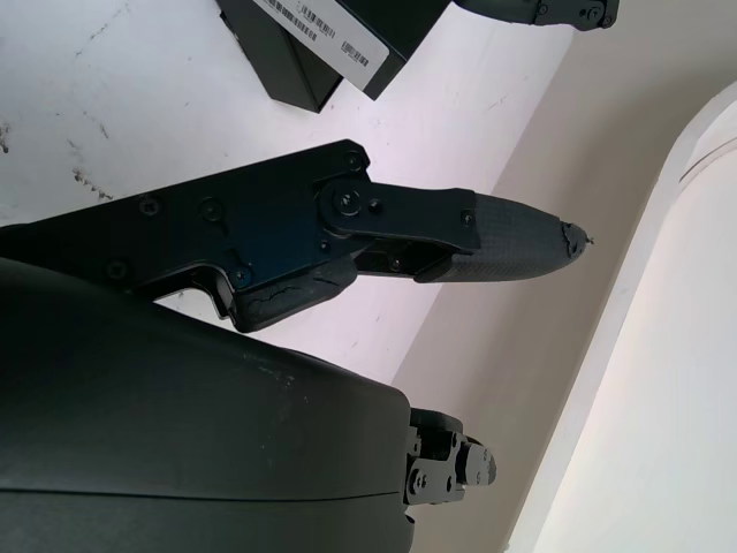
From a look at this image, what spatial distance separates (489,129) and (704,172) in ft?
2.022

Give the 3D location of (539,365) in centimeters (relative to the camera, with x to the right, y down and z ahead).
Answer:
(32.0, 17.5, 89.7)

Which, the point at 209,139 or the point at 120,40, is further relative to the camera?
the point at 209,139

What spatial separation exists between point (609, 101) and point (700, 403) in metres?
0.695

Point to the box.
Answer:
[312,35]

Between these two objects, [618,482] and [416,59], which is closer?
[416,59]

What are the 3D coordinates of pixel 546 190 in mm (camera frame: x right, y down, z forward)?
(401, -207, 1079)

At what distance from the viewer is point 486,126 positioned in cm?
64.8

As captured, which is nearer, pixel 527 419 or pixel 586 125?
pixel 527 419

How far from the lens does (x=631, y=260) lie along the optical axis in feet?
2.628

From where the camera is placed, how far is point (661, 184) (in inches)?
32.73

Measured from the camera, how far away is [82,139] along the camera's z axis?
19.1 cm

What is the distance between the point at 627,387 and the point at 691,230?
0.366 metres

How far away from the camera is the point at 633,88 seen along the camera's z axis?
104.9 centimetres

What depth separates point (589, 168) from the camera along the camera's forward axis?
3.571ft

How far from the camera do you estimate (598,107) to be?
3.504 ft

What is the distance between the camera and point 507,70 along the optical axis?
0.632 meters

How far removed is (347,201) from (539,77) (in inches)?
33.07
